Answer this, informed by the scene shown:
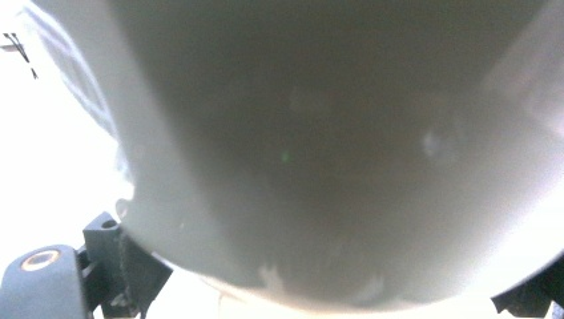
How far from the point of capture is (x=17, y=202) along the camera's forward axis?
382 millimetres

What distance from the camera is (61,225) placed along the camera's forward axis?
35.7 centimetres

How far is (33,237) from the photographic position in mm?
340

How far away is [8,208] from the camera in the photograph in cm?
37.3

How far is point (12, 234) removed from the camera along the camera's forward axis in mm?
342

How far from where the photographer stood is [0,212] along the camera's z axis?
1.205 feet

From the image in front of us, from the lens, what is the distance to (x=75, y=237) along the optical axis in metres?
0.343
